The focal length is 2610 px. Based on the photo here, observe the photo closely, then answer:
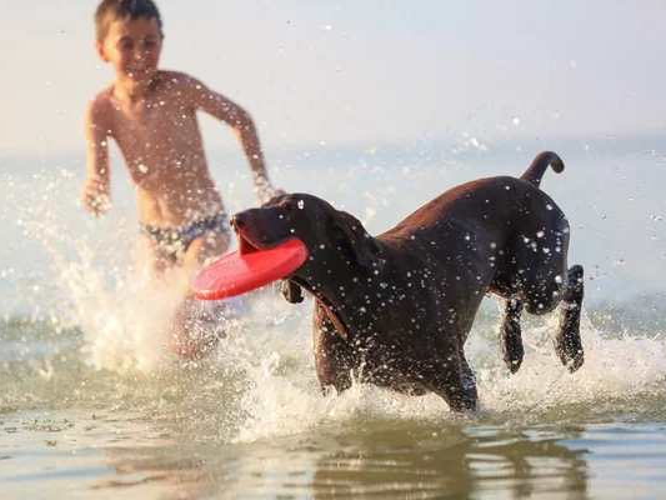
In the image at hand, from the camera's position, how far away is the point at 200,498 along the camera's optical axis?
9.03m

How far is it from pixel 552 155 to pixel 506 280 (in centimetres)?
146

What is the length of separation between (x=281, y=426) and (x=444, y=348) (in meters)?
0.86

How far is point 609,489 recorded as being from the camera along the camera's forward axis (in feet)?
28.8

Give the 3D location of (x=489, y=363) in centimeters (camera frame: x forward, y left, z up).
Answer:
(1614, -97, -70)

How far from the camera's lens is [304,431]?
11109mm

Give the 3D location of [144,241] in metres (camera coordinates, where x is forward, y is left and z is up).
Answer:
(16.89, 1.22, 0.05)

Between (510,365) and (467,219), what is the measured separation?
1.51 metres

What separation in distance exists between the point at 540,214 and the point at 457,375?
1.99 m

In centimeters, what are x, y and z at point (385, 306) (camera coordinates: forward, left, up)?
(1048, -21, -23)

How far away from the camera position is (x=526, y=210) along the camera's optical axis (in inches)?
504

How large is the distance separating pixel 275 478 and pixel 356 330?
3.68ft

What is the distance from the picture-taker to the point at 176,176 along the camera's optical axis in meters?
16.8

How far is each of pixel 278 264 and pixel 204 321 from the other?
684 centimetres

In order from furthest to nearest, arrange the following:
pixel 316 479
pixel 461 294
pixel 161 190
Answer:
pixel 161 190 → pixel 461 294 → pixel 316 479

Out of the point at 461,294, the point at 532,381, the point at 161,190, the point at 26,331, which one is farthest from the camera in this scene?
the point at 26,331

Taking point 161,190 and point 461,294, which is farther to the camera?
point 161,190

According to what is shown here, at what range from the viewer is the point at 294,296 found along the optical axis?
1055 cm

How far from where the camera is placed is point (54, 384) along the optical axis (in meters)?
15.4

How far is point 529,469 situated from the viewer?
952 cm

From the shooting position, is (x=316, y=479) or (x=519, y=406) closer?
(x=316, y=479)

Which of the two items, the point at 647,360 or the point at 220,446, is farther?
the point at 647,360

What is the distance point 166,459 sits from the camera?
10.4 m
